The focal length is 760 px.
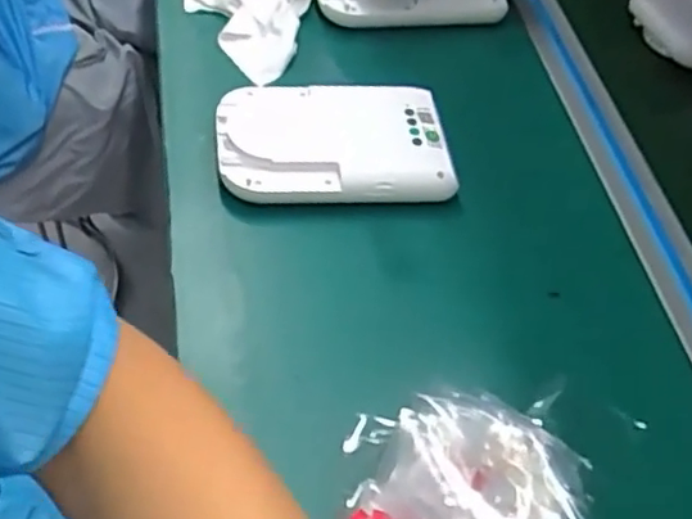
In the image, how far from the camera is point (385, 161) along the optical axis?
490mm

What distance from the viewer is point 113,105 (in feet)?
2.634

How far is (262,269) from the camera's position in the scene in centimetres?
46.9

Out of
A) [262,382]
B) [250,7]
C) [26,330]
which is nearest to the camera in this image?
[26,330]

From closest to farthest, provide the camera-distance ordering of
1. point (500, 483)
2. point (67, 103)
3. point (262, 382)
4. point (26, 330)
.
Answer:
point (26, 330) < point (500, 483) < point (262, 382) < point (67, 103)

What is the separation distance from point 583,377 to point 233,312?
8.65 inches

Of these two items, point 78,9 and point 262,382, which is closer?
point 262,382

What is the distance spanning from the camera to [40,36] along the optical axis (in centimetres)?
77.1

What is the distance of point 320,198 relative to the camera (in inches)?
19.07

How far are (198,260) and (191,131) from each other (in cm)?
9.9

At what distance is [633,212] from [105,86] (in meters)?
0.550

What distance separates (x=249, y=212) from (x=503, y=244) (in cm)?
16.2

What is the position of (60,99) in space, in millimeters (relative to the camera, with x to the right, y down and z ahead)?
(-307, -172, 798)

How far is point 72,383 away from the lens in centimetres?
26.5

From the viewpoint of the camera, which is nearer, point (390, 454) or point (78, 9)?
point (390, 454)

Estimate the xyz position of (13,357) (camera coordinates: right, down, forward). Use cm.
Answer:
(-11.0, 3.2, 24.7)

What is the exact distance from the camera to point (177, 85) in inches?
20.87

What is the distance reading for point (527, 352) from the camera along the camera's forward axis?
1.563ft

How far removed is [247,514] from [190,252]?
221 millimetres

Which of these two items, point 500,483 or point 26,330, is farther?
point 500,483

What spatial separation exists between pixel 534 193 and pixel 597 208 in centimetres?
4.1

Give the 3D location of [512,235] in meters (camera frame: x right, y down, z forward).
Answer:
(0.105, -0.016, 0.490)

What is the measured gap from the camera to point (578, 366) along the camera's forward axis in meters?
0.482
